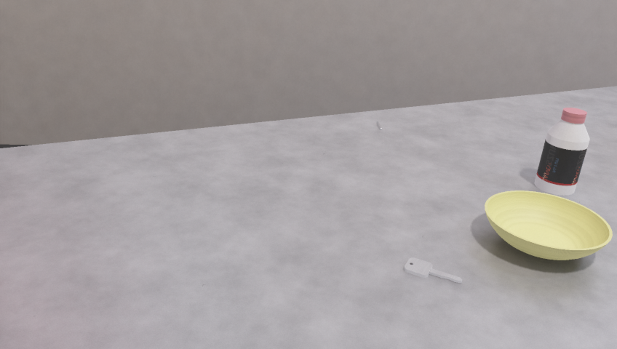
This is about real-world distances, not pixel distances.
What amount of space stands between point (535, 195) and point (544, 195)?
0.011 meters

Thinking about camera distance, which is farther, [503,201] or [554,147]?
[554,147]

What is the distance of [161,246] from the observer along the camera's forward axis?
58.3 centimetres

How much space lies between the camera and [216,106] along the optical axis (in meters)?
3.015

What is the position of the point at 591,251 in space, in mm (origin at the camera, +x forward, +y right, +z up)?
(563, 297, -81)

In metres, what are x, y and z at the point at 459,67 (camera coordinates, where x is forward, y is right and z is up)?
(3.025, 0.852, 0.601)

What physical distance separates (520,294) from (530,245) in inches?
2.29

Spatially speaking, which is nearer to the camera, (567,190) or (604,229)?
(604,229)

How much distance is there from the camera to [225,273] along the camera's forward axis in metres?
0.545

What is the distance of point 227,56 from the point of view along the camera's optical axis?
2.900m

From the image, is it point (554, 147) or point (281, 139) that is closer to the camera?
point (554, 147)

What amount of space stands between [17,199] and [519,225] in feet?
2.032

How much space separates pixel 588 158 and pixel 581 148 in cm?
18.9

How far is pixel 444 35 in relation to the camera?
2.939m

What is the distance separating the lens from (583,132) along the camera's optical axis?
0.723 meters

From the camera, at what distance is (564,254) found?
56.2cm

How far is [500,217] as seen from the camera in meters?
0.657
